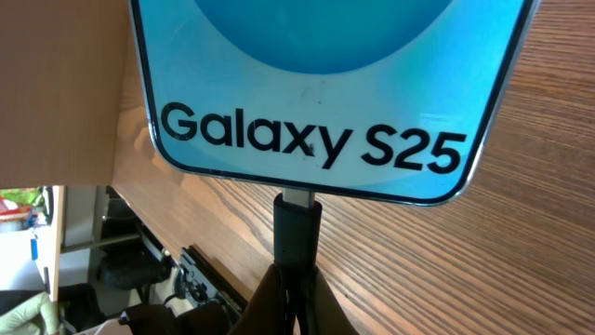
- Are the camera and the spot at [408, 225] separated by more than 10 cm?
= yes
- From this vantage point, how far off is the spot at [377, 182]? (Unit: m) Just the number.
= 0.066
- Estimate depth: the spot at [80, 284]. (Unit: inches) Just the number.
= 80.7
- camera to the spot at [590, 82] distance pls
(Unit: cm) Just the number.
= 19.5
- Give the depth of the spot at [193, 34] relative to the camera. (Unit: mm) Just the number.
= 59
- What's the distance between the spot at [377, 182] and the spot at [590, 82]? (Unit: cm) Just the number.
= 22.6
